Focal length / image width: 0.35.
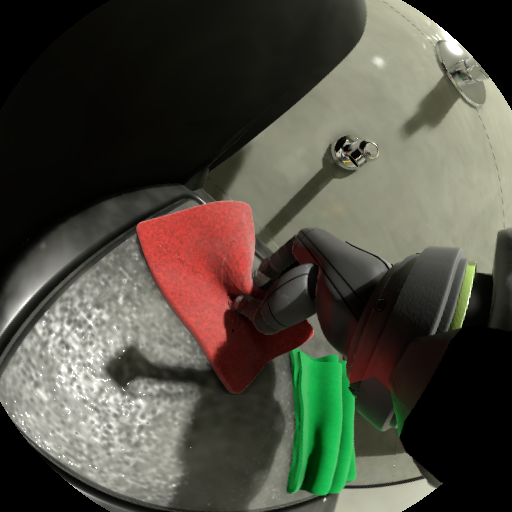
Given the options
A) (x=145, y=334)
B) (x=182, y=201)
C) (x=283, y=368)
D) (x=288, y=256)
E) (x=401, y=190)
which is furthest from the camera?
(x=401, y=190)

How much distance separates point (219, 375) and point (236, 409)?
3.2cm

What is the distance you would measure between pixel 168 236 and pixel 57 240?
88 mm

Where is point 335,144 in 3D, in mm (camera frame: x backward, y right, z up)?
(-220, 124, 174)

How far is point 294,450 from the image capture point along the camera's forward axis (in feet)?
0.284

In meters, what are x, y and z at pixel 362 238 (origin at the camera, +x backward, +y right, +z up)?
(-0.296, 0.203, 0.033)

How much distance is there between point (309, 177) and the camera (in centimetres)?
26.9

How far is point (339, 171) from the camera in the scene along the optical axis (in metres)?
0.249

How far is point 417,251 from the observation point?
269 mm

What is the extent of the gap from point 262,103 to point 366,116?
193 millimetres

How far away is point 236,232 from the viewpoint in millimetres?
135

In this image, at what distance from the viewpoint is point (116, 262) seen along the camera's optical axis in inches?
3.79

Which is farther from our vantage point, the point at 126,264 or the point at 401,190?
the point at 401,190

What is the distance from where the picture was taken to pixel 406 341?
24mm

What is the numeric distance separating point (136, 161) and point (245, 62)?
0.398ft

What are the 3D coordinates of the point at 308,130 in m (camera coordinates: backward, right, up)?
(-0.227, 0.084, 0.202)

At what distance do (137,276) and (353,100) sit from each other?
0.364 metres

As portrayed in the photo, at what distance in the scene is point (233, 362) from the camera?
0.110 m

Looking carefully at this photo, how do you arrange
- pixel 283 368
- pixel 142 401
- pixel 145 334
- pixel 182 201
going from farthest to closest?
pixel 182 201 > pixel 283 368 > pixel 145 334 > pixel 142 401

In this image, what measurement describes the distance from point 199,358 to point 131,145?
0.532 feet

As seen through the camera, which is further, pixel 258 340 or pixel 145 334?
pixel 258 340

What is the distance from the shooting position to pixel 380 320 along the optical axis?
35 mm

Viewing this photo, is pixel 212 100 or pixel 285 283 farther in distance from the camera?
pixel 212 100
